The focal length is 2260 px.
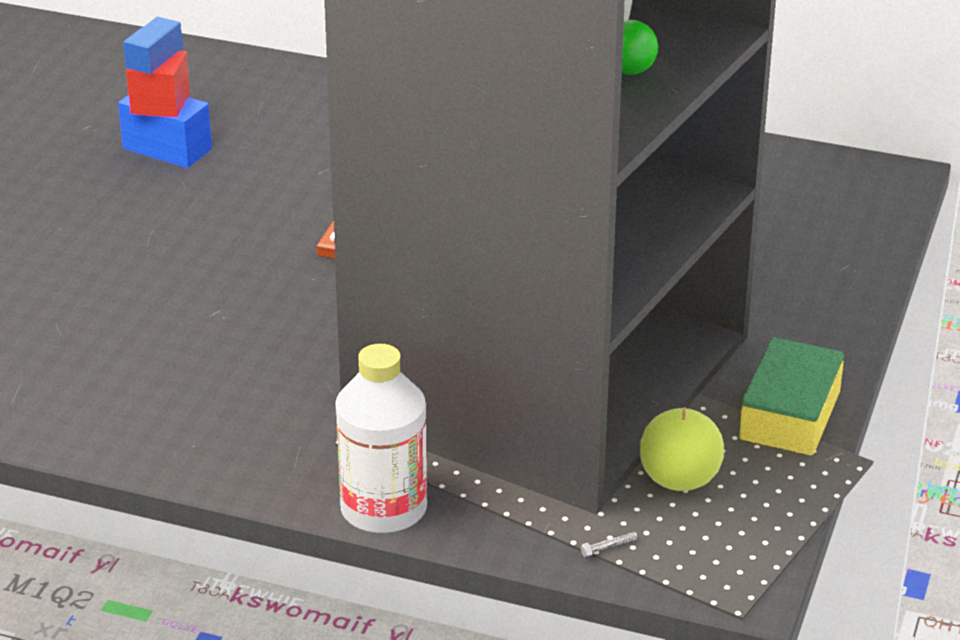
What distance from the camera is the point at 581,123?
1539 mm

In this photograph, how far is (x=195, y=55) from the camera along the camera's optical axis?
232.5cm

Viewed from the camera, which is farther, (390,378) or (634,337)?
(634,337)

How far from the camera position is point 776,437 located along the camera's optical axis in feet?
5.847

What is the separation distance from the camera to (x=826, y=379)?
5.897 feet

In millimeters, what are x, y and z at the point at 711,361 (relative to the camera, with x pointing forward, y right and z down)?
(1868, 192, 34)

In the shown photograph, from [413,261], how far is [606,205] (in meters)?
0.188

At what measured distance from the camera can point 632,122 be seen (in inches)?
63.71

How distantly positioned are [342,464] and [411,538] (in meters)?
0.077

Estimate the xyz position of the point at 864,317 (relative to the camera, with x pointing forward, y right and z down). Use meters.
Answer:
(1.942, 0.331, -0.002)

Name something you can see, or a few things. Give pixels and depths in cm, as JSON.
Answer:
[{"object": "sponge", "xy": [791, 396], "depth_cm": 177.9}, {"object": "cube", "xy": [160, 88], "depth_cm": 210.5}]

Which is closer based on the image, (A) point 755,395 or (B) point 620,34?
(B) point 620,34

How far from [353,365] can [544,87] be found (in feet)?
1.117

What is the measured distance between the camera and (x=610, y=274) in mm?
1601

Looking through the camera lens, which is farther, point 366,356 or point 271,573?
point 271,573

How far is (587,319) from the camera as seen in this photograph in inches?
64.03

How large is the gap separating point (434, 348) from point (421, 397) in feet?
0.186

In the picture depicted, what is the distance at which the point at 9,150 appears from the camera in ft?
7.116
